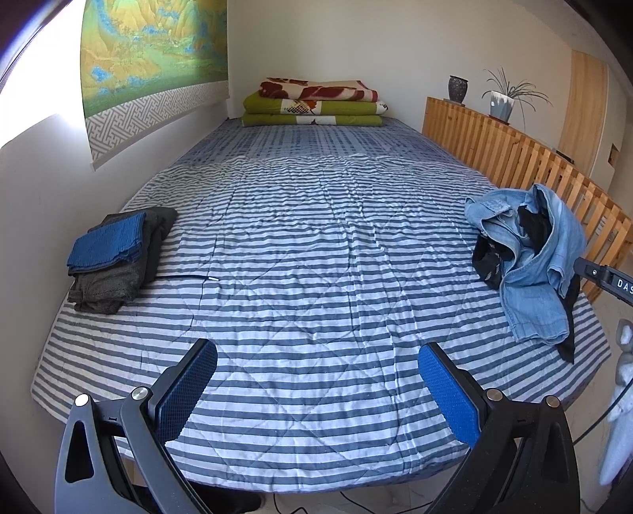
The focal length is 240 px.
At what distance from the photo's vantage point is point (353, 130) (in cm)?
134.5

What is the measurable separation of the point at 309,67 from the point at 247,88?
1.794 ft

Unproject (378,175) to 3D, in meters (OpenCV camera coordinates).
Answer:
(0.218, -0.329, 0.809)

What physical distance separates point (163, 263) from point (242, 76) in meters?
1.890

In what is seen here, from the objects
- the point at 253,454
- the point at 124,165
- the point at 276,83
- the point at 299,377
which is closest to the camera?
the point at 253,454

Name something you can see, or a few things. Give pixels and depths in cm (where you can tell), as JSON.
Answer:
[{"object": "landscape scroll", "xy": [154, 51]}, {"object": "slatted wooden rail", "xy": [526, 158]}, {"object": "striped bed", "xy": [309, 245], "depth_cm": 52.6}]

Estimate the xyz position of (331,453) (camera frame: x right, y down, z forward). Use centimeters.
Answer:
(1.8, 23.7, 24.6)

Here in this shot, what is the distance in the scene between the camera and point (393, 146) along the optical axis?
1.136 m

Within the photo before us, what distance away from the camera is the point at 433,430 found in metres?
0.254

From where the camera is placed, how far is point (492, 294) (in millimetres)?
429

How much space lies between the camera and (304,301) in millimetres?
422

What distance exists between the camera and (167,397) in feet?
0.217

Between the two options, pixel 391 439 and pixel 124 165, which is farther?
pixel 124 165

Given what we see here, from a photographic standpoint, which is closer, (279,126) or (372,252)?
(372,252)

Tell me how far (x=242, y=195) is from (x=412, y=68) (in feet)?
5.753

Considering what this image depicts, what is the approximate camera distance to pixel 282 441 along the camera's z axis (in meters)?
0.258

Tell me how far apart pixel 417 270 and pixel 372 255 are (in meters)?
0.103

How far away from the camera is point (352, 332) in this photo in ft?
1.238
